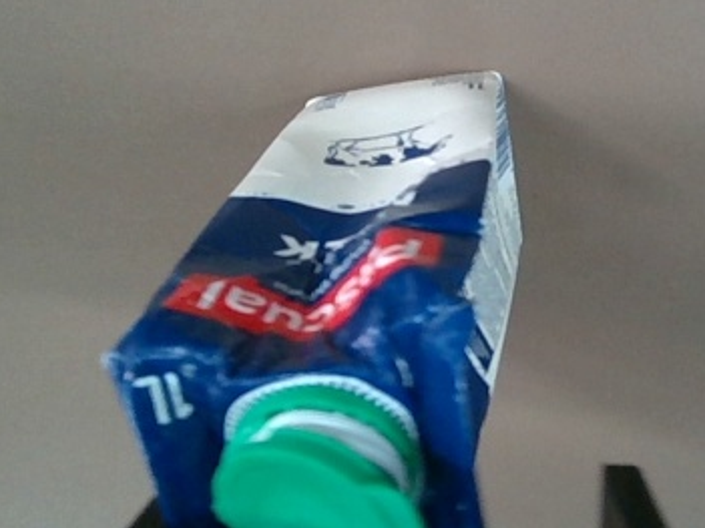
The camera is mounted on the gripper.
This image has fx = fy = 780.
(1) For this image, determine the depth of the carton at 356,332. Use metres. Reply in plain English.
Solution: The estimated depth of the carton at 356,332 from the camera is 0.129 m.
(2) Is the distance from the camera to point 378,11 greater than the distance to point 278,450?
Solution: Yes
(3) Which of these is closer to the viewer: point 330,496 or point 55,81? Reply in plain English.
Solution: Looking at point 330,496 and point 55,81, what sits nearer the lens is point 330,496.
